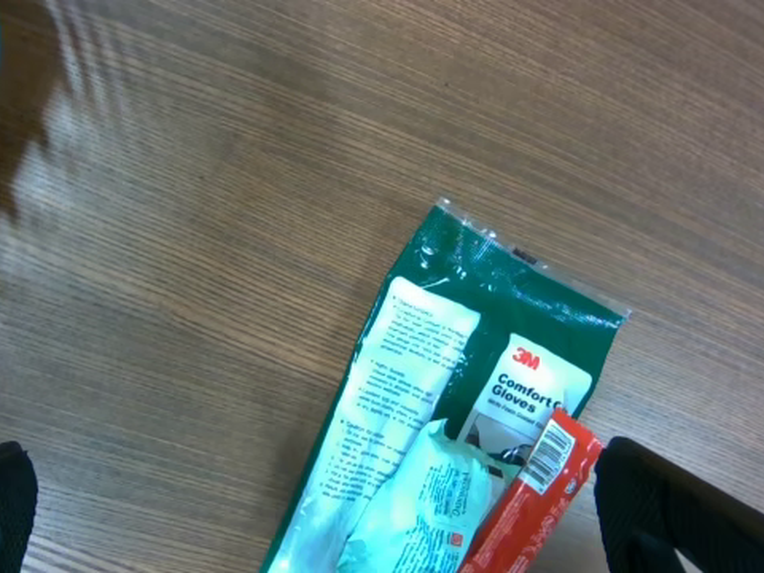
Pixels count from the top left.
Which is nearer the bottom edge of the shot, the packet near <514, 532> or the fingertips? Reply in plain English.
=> The packet near <514, 532> is nearer the bottom of the shot than the fingertips.
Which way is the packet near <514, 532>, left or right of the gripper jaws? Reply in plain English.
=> The side of the gripper that the packet near <514, 532> is on is the right.
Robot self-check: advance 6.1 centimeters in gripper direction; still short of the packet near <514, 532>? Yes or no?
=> yes
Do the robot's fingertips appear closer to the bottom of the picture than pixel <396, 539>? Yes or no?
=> No.
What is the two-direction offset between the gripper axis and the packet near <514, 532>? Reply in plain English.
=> Aligning the claw with the packet near <514, 532> in the gripper's frame takes 8.7 centimeters to the right and 13.3 centimeters down.
